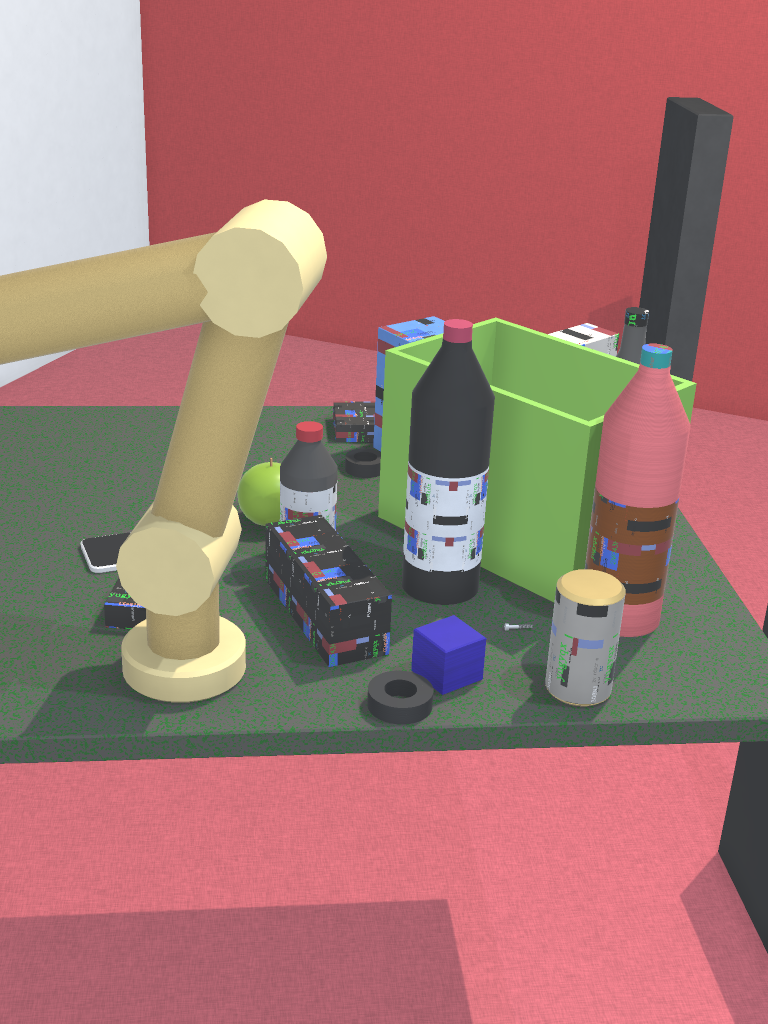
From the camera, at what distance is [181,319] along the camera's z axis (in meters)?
1.089

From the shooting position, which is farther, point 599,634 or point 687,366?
point 687,366

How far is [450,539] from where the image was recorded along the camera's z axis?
140.8cm

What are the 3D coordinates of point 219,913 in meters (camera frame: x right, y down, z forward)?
(-0.286, 0.697, 2.258)

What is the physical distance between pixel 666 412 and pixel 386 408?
0.385 meters

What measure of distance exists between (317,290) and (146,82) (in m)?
0.988

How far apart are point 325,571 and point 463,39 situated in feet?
11.113

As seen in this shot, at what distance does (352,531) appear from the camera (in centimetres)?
159.3

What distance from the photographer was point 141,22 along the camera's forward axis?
4.729 meters

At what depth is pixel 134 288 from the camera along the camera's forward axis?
1.064 meters

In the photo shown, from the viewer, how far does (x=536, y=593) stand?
4.837 ft

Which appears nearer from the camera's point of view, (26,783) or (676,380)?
(676,380)

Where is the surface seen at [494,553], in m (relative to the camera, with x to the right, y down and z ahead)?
(0.128, 0.048, 1.504)

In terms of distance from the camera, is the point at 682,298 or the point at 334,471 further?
the point at 682,298

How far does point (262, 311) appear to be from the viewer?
107.4 cm

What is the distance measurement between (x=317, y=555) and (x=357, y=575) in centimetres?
5.9

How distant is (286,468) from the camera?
1.466 meters
